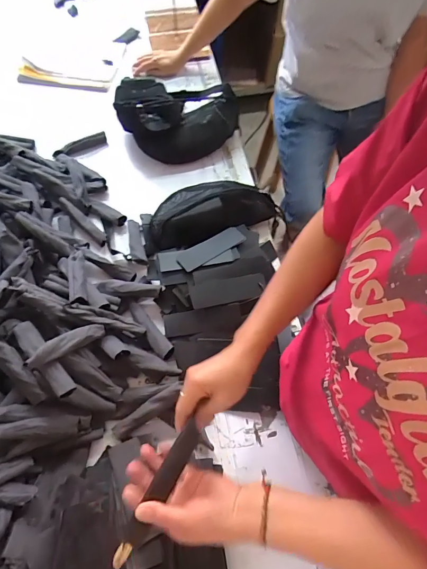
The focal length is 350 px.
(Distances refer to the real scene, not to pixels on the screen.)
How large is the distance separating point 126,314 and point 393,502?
563 mm

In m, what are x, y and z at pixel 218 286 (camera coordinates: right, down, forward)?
(0.009, 0.004, 0.693)

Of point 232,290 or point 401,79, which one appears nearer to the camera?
point 232,290

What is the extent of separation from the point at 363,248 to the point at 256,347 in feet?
0.63

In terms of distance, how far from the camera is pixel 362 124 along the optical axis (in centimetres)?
114.6

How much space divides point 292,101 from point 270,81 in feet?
3.92

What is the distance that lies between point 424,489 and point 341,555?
153mm

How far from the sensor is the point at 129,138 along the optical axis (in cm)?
98.6

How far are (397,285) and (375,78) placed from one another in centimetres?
100.5

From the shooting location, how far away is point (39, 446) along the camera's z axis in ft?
1.84

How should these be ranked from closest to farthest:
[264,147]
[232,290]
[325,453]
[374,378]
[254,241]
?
1. [374,378]
2. [325,453]
3. [232,290]
4. [254,241]
5. [264,147]

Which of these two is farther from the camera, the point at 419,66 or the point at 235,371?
the point at 419,66

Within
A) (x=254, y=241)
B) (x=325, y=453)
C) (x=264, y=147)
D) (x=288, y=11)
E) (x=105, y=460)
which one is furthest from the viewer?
(x=264, y=147)

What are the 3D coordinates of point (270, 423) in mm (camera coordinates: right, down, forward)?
(104, 257, 646)

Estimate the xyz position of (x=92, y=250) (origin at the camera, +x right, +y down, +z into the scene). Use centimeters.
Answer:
(-27.2, -7.6, 78.6)

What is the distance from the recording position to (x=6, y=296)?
620mm

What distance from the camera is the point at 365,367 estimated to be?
1.002ft

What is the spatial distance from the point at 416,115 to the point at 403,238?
0.350 feet

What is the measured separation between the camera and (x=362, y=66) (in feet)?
3.25

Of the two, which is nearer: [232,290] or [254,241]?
[232,290]

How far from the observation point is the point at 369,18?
0.92 meters

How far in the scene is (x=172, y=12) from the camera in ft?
4.06

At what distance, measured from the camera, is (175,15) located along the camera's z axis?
3.996 feet
